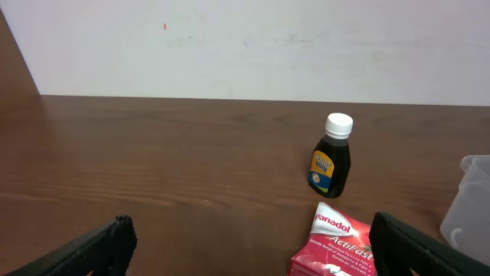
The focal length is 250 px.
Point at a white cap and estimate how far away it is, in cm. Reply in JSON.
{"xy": [339, 121], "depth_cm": 28.7}
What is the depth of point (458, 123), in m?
0.525
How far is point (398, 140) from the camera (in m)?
0.464
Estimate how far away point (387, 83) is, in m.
0.576
